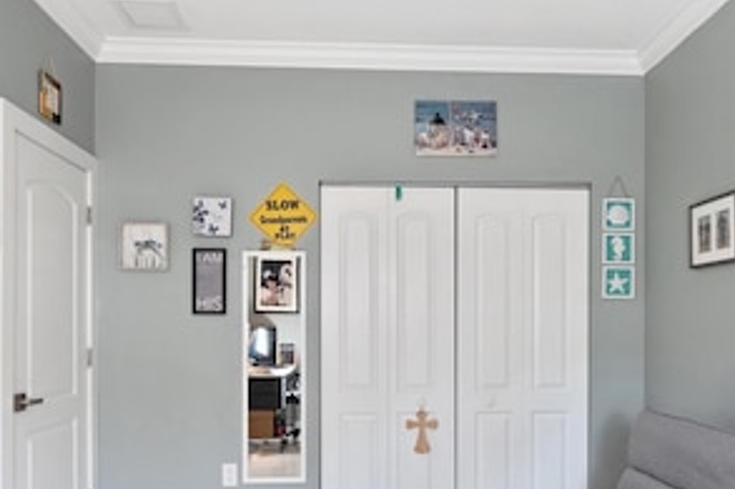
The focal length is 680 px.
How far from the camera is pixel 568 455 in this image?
3696 millimetres

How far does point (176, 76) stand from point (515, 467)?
287cm

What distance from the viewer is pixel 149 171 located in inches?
152

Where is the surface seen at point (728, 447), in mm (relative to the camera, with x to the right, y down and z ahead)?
(1243, 699, 2197)

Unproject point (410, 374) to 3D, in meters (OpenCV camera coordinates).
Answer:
(0.25, 0.75, 3.75)

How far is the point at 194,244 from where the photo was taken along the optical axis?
12.5 ft

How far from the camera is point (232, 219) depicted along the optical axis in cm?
381

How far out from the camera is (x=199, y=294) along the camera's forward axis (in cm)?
376

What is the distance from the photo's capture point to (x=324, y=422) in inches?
145

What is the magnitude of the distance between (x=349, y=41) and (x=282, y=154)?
0.69 metres

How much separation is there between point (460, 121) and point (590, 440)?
195 cm

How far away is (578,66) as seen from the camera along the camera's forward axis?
3960 mm

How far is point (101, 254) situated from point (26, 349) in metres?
0.88

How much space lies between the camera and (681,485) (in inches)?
95.0

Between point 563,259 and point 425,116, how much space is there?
1.12 meters

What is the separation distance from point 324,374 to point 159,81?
1836 mm

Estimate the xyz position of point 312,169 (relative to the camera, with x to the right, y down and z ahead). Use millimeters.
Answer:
(-295, -388, 3880)

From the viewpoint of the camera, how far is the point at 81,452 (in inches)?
137

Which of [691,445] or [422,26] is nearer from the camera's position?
[691,445]

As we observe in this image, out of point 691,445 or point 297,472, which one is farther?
point 297,472

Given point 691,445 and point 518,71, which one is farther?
point 518,71
